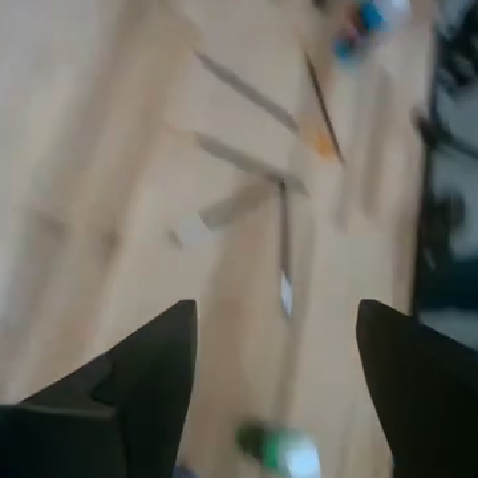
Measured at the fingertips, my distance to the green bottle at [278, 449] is 24.5 cm.
